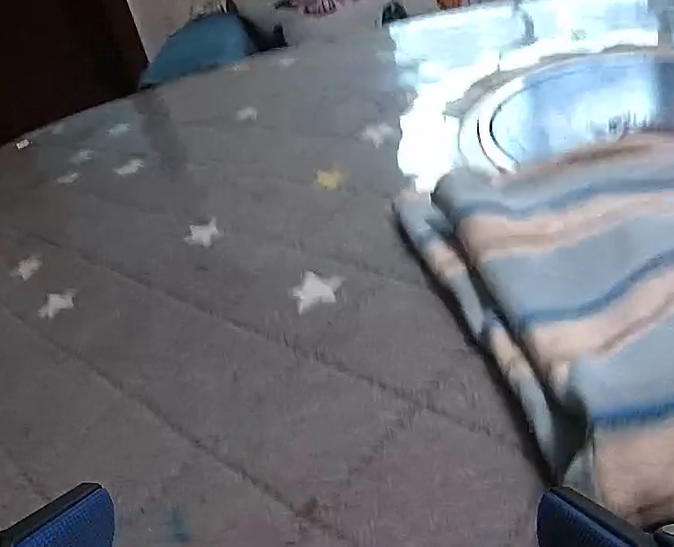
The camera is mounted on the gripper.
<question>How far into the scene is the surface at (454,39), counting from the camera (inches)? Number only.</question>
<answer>21.9</answer>
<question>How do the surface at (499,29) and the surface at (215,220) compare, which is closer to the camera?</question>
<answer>surface at (215,220)</answer>
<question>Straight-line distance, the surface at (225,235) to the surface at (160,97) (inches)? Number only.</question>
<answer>13.3</answer>
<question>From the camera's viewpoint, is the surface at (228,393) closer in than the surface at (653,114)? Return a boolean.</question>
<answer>true</answer>
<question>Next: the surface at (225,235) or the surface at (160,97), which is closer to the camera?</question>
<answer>surface at (225,235)</answer>
